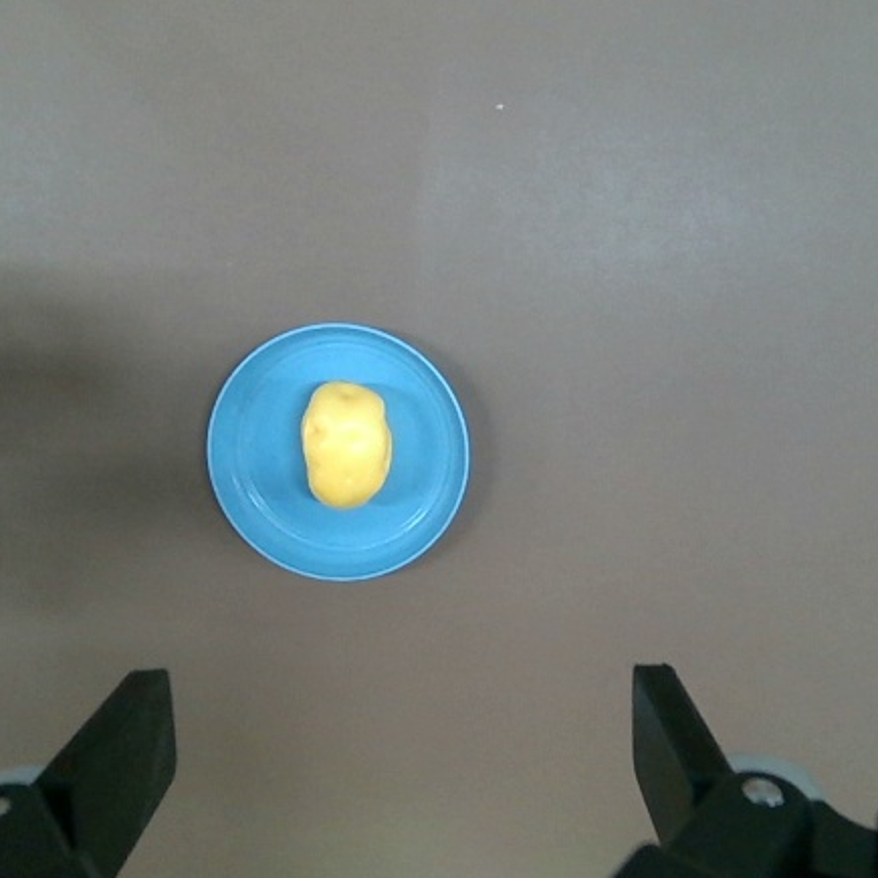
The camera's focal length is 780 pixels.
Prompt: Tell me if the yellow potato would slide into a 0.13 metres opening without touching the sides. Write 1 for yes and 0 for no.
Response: 1

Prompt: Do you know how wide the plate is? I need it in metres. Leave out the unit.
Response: 0.198

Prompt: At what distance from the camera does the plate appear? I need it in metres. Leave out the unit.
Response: 0.612

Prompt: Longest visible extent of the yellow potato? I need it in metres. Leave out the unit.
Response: 0.090

